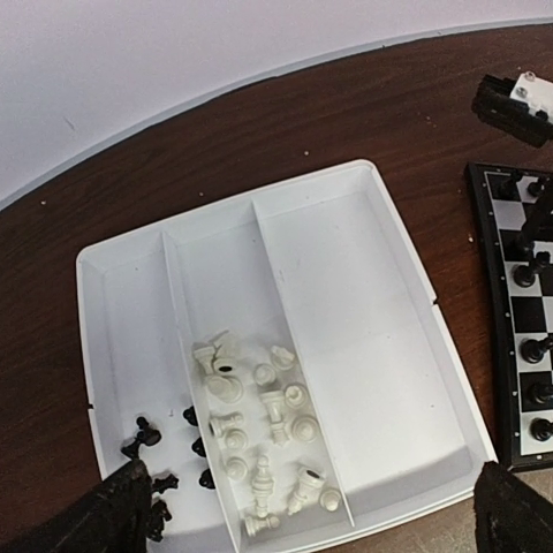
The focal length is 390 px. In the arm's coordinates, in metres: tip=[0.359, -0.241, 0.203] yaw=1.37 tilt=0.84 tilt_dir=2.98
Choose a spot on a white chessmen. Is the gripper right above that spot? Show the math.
White chessmen: pixel (311, 480)
Spot straight below the gripper: (324, 464)
Offset right in the image ≈ -0.009 m
Offset up in the image ≈ -0.011 m
Image right, in the arm's axes = (cos(yaw), sin(yaw)) = (cos(1.37), sin(1.37)) = (0.199, 0.980)
Image up, in the arm's axes = (-sin(yaw), cos(yaw)) = (-0.980, 0.199)
Move = offset right × image right + offset up × image up = -0.009 × (0.199, 0.980) + (-0.011) × (-0.980, 0.199) = (0.009, -0.011) m
Goal = tip + move = (0.359, -0.241) + (0.009, -0.011) = (0.368, -0.252) m
Distance to move = √(0.009² + (-0.011)²) = 0.014 m
Lined up (within 0.02 m)? 0.014 < 0.02, so yes
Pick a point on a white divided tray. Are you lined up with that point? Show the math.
White divided tray: pixel (303, 264)
Spot straight below the gripper: (324, 464)
Offset right in the image ≈ -0.017 m
Offset up in the image ≈ 0.160 m
Image right, in the arm's axes = (cos(yaw), sin(yaw)) = (cos(1.37), sin(1.37)) = (0.199, 0.980)
Image up, in the arm's axes = (-sin(yaw), cos(yaw)) = (-0.980, 0.199)
Move = offset right × image right + offset up × image up = -0.017 × (0.199, 0.980) + 0.160 × (-0.980, 0.199) = (-0.160, 0.015) m
Goal = tip + move = (0.359, -0.241) + (-0.160, 0.015) = (0.199, -0.226) m
Distance to move = √((-0.160)² + 0.015²) = 0.161 m
Lined up (within 0.02 m)? 0.161 ≥ 0.02, so no
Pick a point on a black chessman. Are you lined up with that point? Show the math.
Black chessman: pixel (525, 273)
Spot straight below the gripper: (324, 464)
Offset right in the image ≈ 0.170 m
Offset up in the image ≈ 0.140 m
Image right, in the arm's axes = (cos(yaw), sin(yaw)) = (cos(1.37), sin(1.37)) = (0.199, 0.980)
Image up, in the arm's axes = (-sin(yaw), cos(yaw)) = (-0.980, 0.199)
Move = offset right × image right + offset up × image up = 0.170 × (0.199, 0.980) + 0.140 × (-0.980, 0.199) = (-0.103, 0.194) m
Goal = tip + move = (0.359, -0.241) + (-0.103, 0.194) = (0.256, -0.047) m
Distance to move = √((-0.103)² + 0.194²) = 0.220 m
Lined up (within 0.02 m)? 0.220 ≥ 0.02, so no
